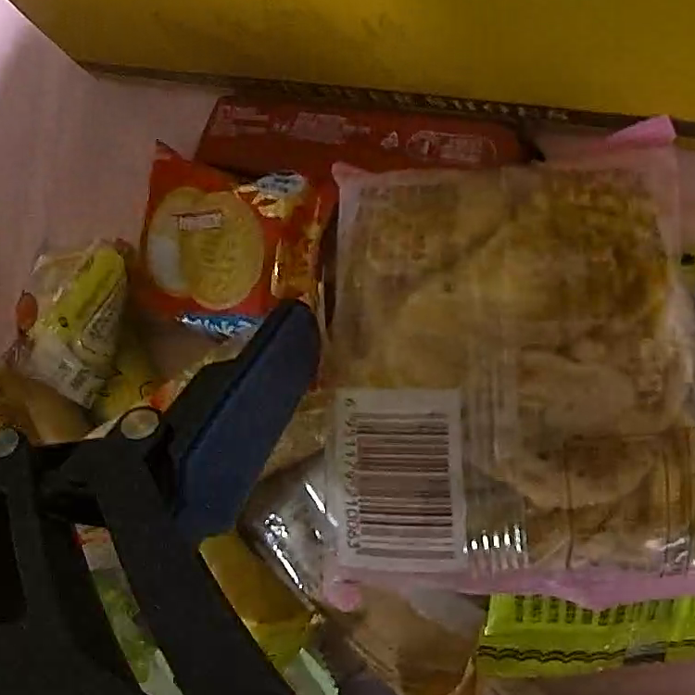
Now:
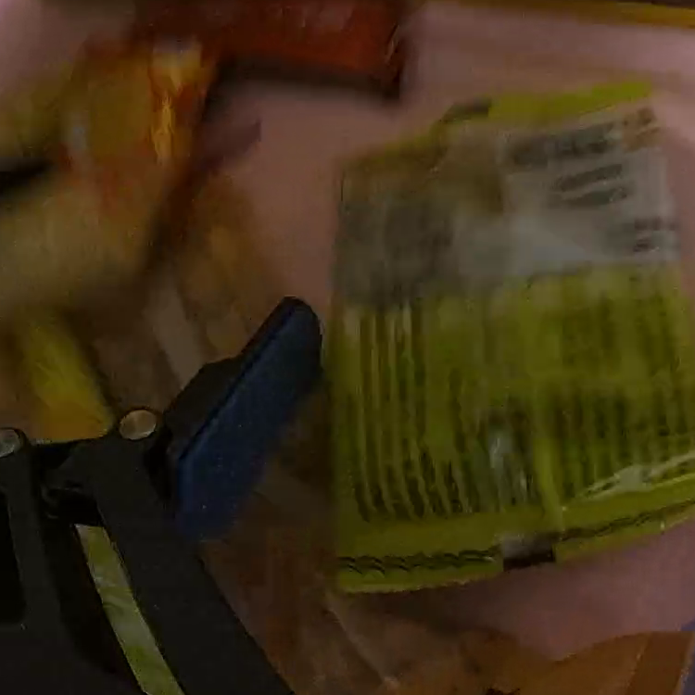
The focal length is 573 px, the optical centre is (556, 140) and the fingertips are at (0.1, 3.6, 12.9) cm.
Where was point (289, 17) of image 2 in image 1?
[408, 143]
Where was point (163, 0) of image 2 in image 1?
[245, 108]
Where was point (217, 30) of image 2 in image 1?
[322, 152]
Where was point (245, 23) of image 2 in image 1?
[355, 145]
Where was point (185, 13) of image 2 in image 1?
[276, 128]
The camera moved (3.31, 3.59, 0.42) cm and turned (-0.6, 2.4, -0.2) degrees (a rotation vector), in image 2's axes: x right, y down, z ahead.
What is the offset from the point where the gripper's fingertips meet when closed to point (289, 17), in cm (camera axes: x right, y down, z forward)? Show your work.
Match in image 1: (408, 143)
Lens distortion: too large to triangulate
Estimated depth ≈ 14.3 cm
Right of the camera ≈ -7.3 cm
Down from the camera ≈ -3.4 cm
From the fingertips = (right, down, depth) - fingertips = (-7.3, -3.4, 14.3) - (0.1, 3.6, 12.9) = (-7.4, -7.0, 1.4) cm
If I closed now, would that point be between the fingertips? no
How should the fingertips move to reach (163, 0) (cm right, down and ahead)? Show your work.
Match in image 1: (245, 108)
Lens distortion: too large to triangulate
Estimated depth ≈ 15.5 cm
Right of the camera ≈ -13.2 cm
Down from the camera ≈ -4.7 cm
From the fingertips = (right, down, depth) - fingertips = (-13.2, -4.7, 15.5) - (0.1, 3.6, 12.9) = (-13.3, -8.3, 2.6) cm
If I closed now, would that point be between the fingertips? no
